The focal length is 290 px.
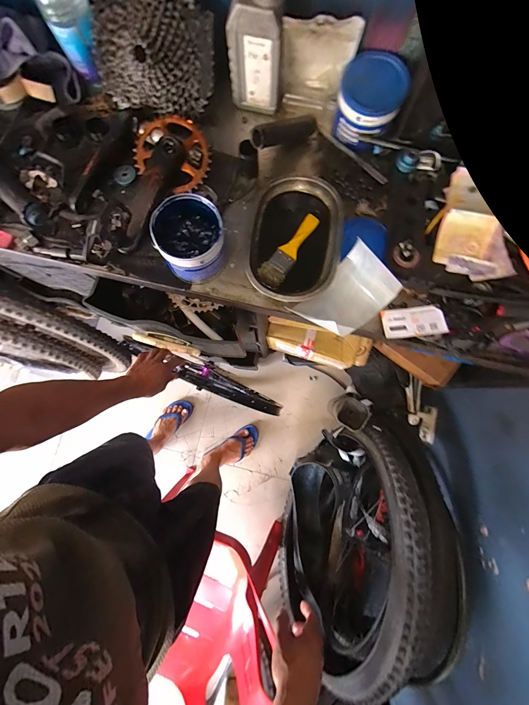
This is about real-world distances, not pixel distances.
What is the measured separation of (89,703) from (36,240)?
0.579 m

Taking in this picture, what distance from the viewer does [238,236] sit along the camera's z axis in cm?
52.0

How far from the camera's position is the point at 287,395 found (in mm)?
1305

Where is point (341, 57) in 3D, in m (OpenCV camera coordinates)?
(0.119, -0.455, 0.454)

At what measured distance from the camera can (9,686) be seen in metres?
0.183

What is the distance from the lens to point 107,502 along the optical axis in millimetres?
485

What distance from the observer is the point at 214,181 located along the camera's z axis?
0.515 m

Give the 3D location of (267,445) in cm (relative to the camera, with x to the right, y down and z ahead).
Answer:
(1.1, 40.1, 127.3)

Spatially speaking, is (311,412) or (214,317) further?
(311,412)

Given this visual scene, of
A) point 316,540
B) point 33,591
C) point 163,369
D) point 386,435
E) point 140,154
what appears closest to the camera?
point 33,591

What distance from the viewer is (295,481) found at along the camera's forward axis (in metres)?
1.176

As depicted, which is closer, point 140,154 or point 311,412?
point 140,154

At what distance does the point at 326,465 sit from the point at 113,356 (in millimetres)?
815

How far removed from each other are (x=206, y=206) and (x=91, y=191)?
0.227m

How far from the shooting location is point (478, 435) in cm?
78.0

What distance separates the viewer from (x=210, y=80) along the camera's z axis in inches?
18.90

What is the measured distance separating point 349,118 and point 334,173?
7.7cm

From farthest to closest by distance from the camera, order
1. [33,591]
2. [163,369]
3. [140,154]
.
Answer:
[163,369]
[140,154]
[33,591]

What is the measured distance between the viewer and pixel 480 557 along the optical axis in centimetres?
67.1

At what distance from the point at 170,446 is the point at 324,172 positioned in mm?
1161

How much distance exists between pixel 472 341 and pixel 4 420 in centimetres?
66.4

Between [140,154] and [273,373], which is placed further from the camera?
[273,373]

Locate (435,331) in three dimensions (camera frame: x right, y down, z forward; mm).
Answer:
(263, -33, 454)
